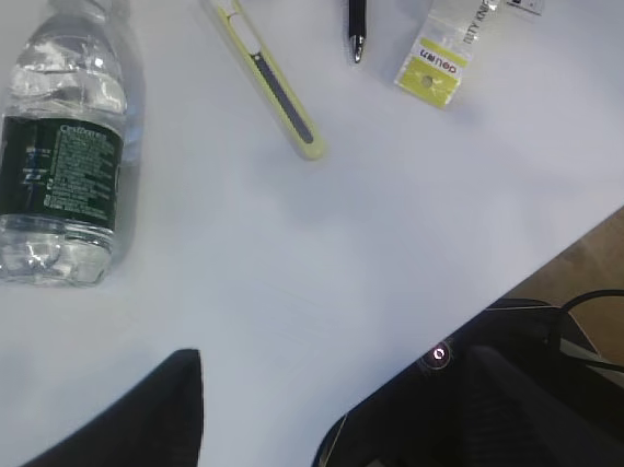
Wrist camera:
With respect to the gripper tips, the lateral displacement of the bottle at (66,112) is 0.136m left.
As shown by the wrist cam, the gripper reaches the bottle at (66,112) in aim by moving up.
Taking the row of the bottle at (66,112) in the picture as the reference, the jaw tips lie below it.
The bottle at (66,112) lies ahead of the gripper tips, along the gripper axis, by 0.183m.
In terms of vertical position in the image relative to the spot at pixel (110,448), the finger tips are further up.
